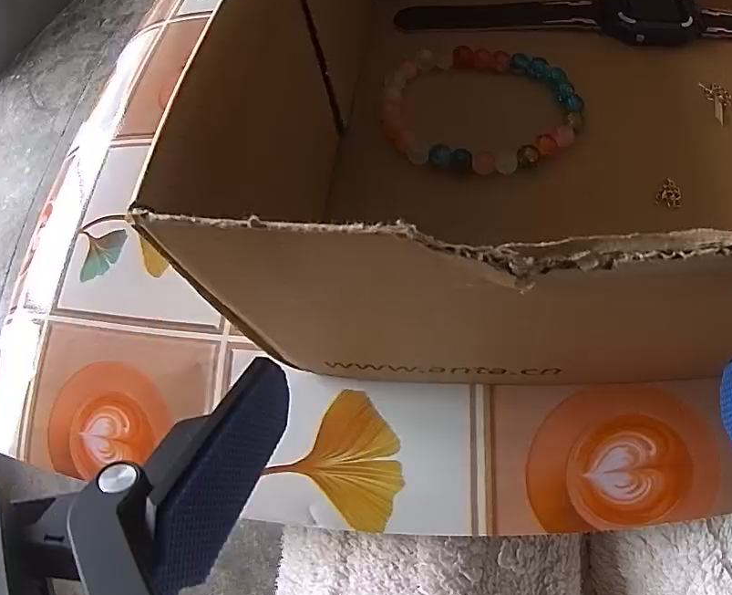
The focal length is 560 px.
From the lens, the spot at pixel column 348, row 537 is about twenty centimetres away.
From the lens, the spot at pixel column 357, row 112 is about twenty-five centimetres away.
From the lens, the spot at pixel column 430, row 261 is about ten centimetres away.
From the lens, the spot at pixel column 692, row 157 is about twenty-one centimetres away.
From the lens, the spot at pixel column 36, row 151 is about one hundred centimetres away.
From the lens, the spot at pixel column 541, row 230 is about twenty-one centimetres away.
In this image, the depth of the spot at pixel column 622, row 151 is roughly twenty-one centimetres.
